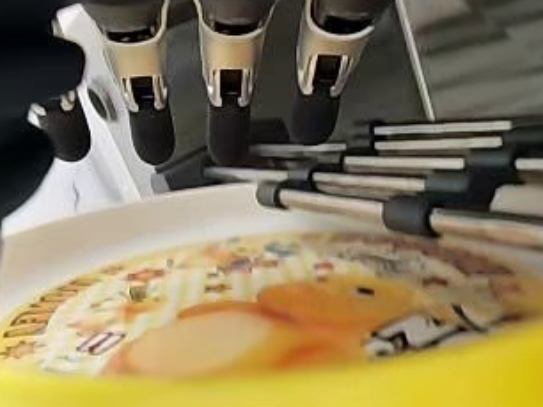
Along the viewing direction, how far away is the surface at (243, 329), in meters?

About 0.135 m.

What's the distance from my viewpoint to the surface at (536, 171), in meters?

About 0.151 m.

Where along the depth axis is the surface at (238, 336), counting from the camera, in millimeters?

About 131 mm.

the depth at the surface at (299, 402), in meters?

About 0.104 m.

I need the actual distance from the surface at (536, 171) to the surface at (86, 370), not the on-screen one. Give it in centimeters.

About 12.0 cm.

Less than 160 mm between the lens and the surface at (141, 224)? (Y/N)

N.

